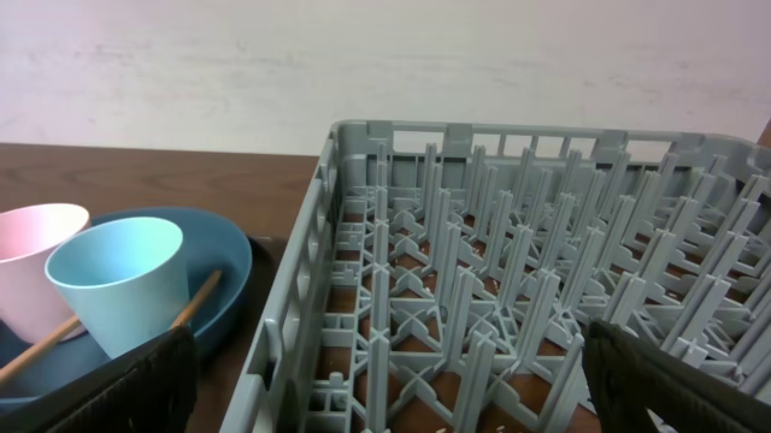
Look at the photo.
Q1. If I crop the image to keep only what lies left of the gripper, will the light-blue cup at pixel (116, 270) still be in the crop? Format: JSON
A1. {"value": "yes"}

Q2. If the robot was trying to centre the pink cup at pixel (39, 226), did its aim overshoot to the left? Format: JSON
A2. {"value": "no"}

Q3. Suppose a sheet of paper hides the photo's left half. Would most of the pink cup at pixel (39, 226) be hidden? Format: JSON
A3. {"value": "yes"}

